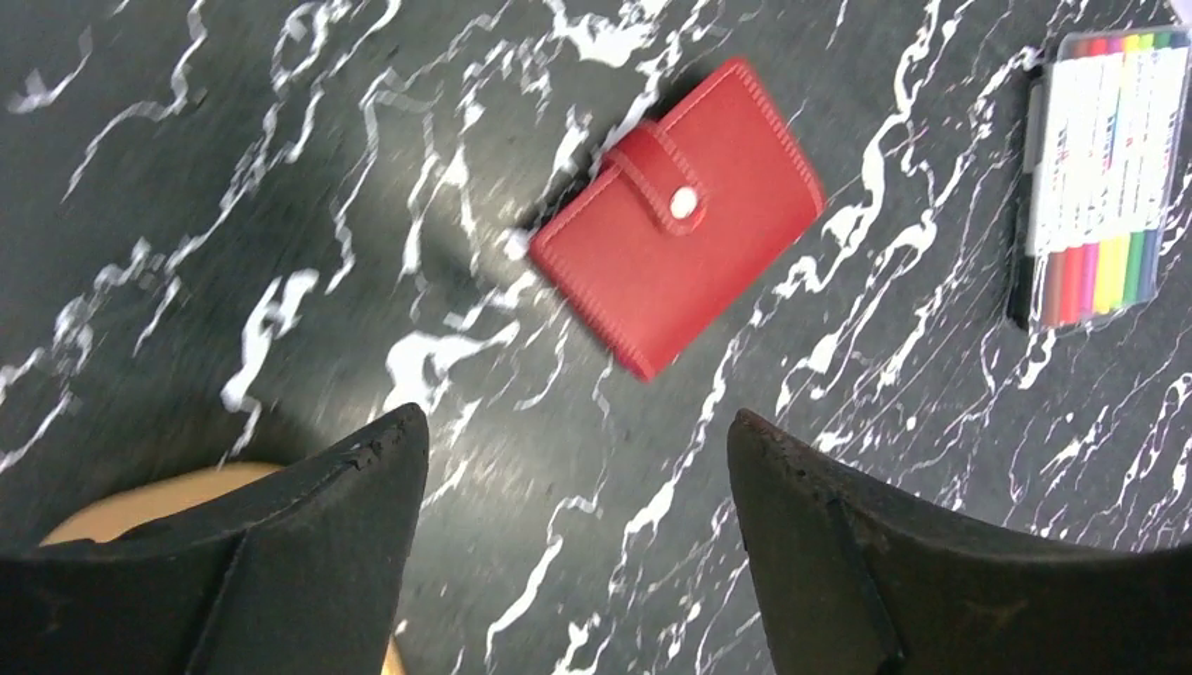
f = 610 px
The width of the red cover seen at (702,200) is 11 centimetres.
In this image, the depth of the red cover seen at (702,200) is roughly 22 centimetres.
